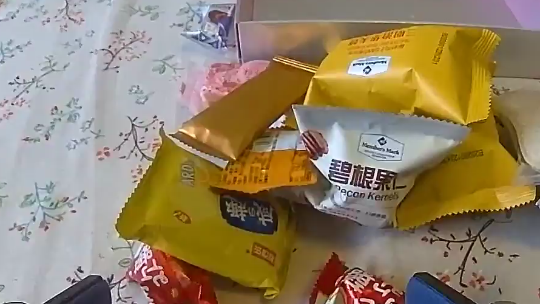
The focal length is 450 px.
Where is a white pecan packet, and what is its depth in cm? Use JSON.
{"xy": [371, 162], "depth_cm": 19.6}
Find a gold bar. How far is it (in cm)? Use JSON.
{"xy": [244, 117], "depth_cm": 24.5}
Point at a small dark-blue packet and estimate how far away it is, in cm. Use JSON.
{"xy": [210, 25], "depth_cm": 34.2}
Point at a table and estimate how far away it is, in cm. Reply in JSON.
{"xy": [16, 114], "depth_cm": 33.0}
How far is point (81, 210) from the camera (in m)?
0.27
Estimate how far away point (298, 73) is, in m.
0.28
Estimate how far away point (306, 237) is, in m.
0.24
